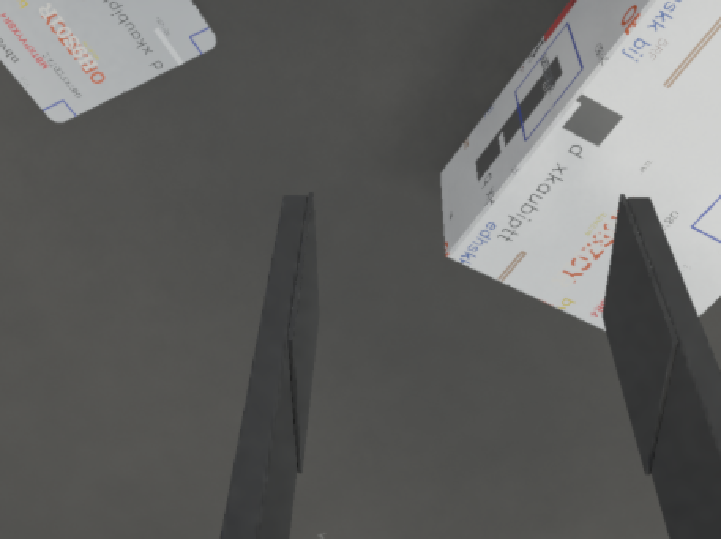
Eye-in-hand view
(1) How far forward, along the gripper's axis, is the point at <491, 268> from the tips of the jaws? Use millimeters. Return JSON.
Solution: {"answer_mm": 80}
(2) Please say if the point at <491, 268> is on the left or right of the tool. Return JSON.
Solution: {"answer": "right"}
